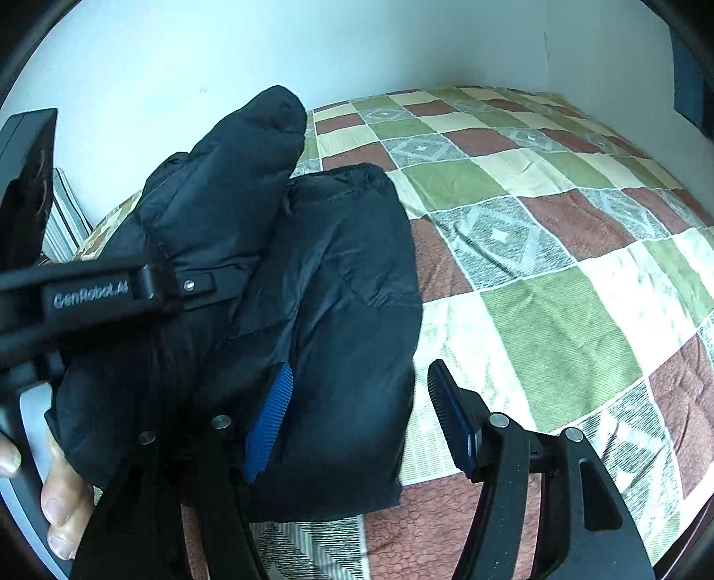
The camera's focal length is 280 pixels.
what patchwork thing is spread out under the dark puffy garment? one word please quilt
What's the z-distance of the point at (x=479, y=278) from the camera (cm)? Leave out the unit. 19.0
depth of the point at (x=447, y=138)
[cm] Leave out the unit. 36.3
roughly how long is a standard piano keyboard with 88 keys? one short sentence it's about 1.2 metres long.
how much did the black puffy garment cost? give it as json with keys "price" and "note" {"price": null, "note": "can't tell from the photo"}
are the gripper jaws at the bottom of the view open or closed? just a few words they're open
